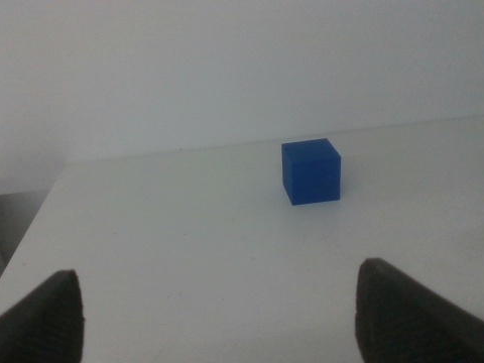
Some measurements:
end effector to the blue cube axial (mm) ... 335
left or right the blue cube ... right
